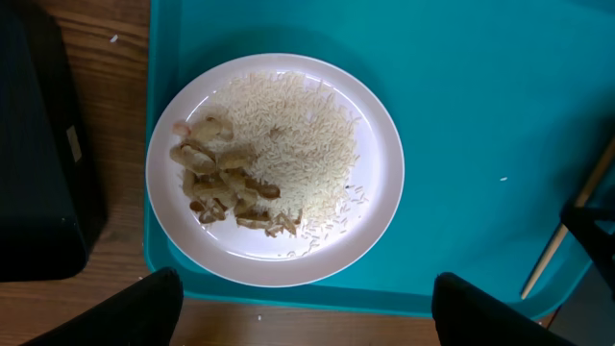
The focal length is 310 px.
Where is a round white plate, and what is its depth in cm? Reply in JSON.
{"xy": [257, 259], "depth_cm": 26.9}
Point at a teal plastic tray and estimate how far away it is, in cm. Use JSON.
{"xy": [487, 72], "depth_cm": 22.7}
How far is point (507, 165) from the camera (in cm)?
26.1
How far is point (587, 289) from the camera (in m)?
0.320
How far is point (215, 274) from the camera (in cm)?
25.3
